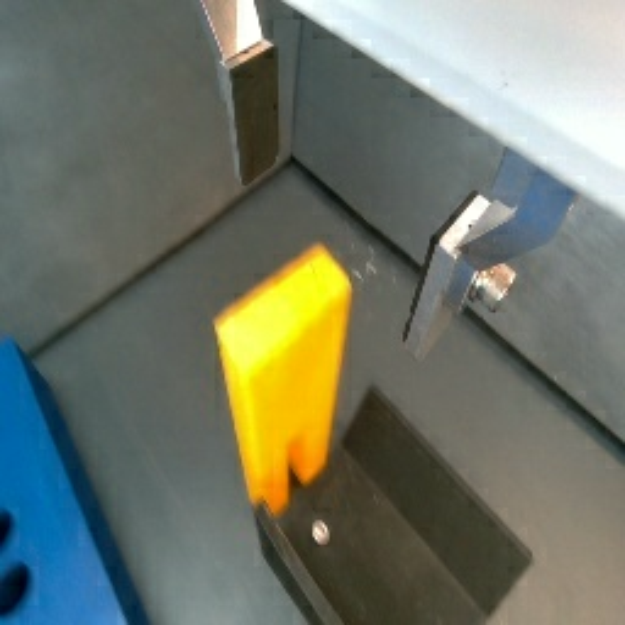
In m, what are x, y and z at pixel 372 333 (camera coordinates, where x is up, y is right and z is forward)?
(-0.012, 0.057, 0.328)

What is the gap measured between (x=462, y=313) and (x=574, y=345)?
0.085 m

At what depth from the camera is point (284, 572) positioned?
0.677ft

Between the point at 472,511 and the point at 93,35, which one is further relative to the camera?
the point at 93,35

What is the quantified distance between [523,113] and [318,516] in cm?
22.6

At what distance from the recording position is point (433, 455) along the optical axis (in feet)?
0.792

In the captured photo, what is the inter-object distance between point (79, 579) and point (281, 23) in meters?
0.407

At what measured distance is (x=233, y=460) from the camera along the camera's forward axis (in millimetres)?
273

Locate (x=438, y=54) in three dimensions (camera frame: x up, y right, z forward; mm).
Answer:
(37, 25, 71)

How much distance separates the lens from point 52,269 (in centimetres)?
30.4

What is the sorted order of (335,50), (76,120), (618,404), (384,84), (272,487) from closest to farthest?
(272,487) < (618,404) < (76,120) < (384,84) < (335,50)

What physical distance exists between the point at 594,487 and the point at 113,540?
1.089ft

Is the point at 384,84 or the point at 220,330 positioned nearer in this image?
the point at 220,330

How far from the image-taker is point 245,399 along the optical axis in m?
0.144

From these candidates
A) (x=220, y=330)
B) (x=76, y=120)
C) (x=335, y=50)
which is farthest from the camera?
(x=335, y=50)

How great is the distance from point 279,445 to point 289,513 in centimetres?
7.8

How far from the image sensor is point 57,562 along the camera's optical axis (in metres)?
0.194

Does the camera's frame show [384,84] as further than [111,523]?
Yes

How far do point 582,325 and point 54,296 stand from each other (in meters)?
0.416

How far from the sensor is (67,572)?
0.193m

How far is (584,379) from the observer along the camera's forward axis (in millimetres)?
290

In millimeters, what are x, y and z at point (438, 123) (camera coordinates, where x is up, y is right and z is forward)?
(131, 121, 347)

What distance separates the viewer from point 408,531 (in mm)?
248
